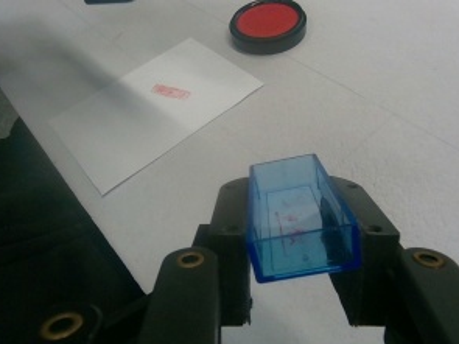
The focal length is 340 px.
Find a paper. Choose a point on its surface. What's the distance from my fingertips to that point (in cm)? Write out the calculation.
Where the fingertips would meet: pixel (284, 206), depth ~ 11.2 cm
Paper: pixel (131, 122), depth ~ 26.5 cm
Forward = object depth - fingertip depth = 26.5 - 11.2 = 15.3 cm
Right of the fingertips ~ -10.8 cm
Down from the fingertips ~ -5.7 cm
Distance = sqrt(forward**2 + right**2 + down**2) = sqrt(15.3**2 + (-10.8)**2 + (-5.7)**2) = 19.6 cm
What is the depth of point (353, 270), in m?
0.08
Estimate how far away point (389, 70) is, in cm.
26.4
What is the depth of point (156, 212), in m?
0.22
